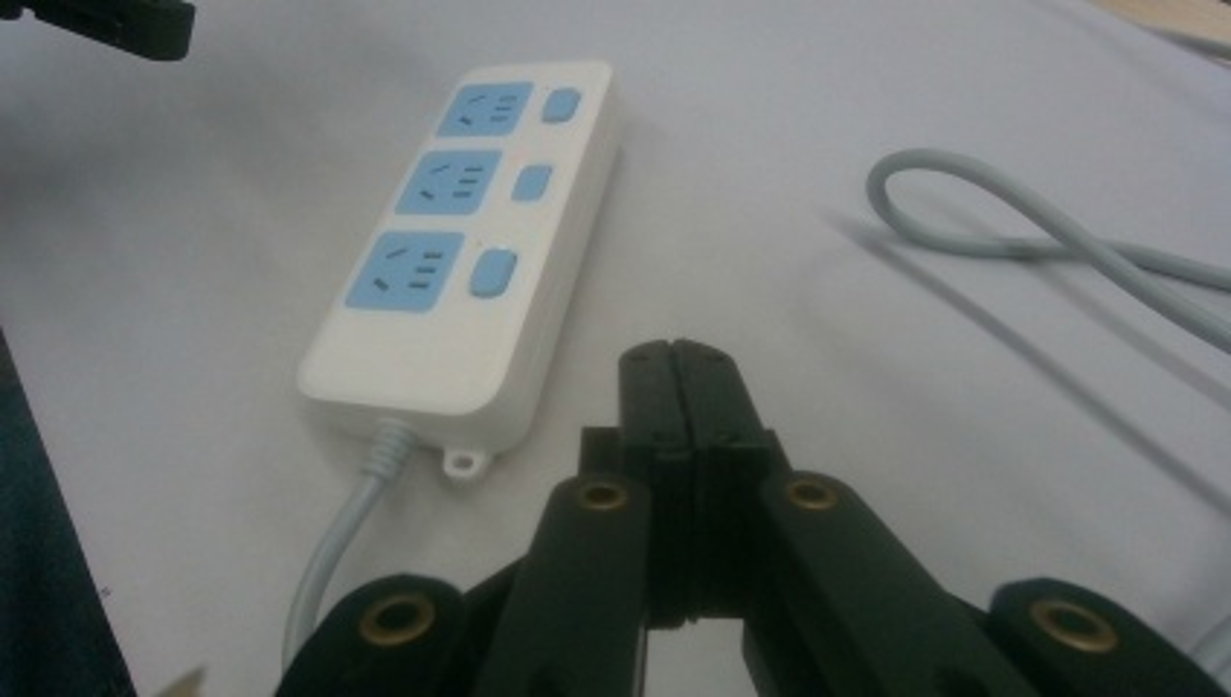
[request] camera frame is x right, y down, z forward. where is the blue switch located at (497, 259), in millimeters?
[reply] [-37, -28, 202]
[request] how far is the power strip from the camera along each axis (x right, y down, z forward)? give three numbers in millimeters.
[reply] [-54, -1, 191]
